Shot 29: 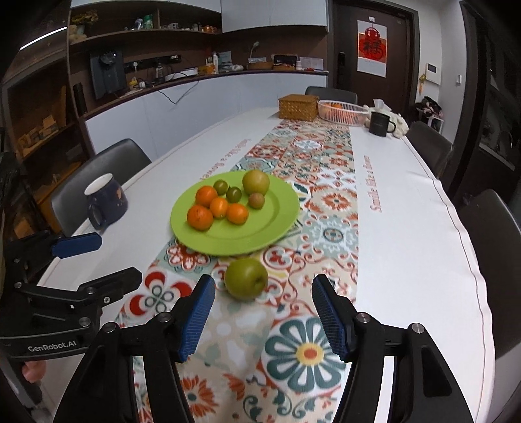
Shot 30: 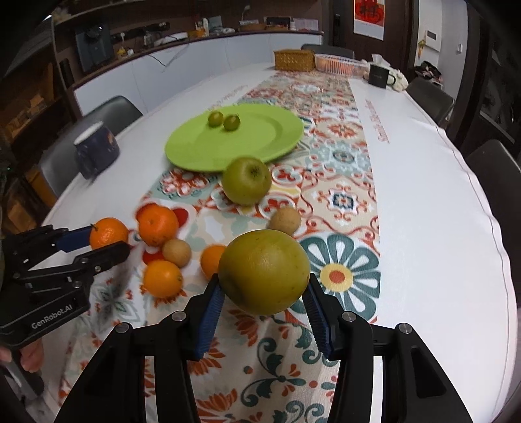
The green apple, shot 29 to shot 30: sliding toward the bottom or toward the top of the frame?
Toward the top
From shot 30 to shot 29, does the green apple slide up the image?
No
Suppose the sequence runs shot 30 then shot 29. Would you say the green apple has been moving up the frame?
No
